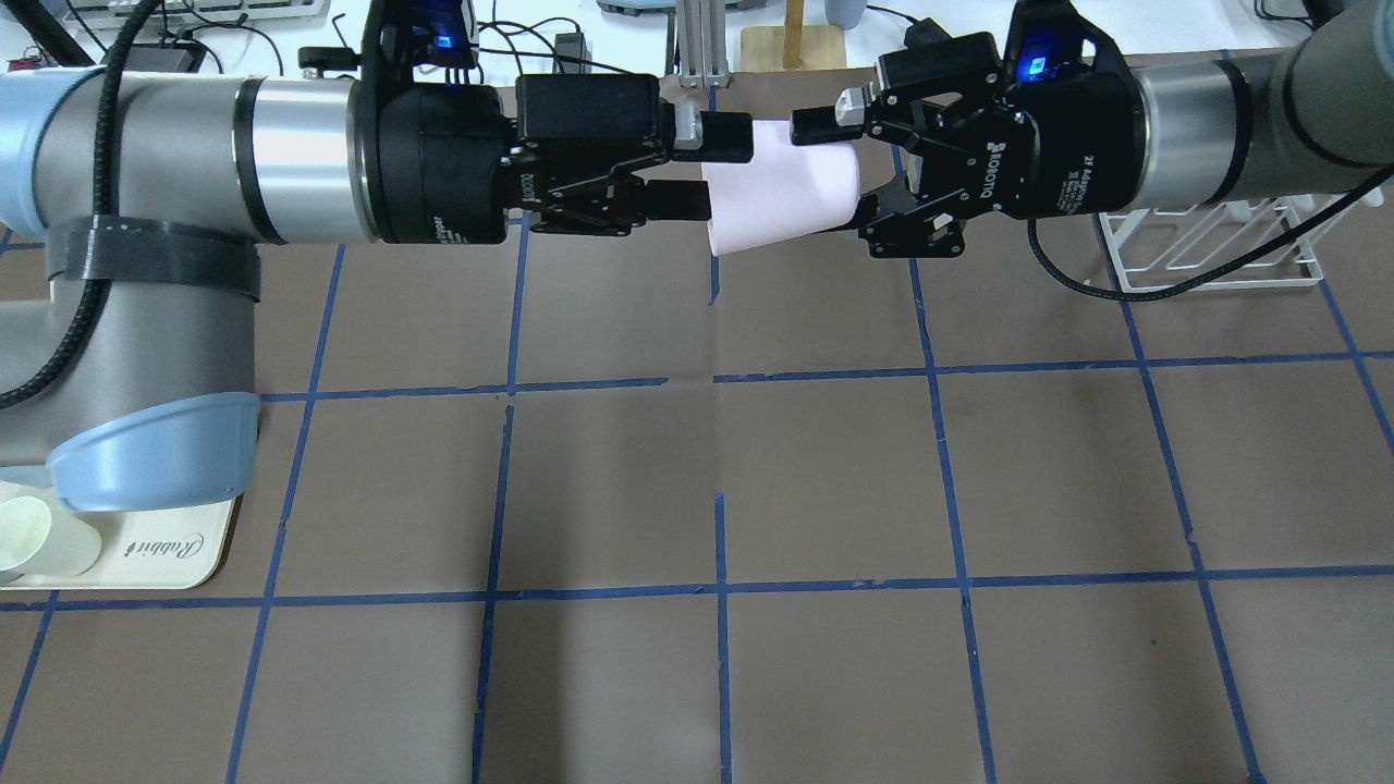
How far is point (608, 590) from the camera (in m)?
0.793
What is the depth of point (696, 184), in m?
0.434
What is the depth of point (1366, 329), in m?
0.867
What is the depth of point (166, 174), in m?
0.319
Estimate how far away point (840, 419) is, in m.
0.859
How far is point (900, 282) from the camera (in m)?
0.925
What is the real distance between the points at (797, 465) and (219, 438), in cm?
59.9
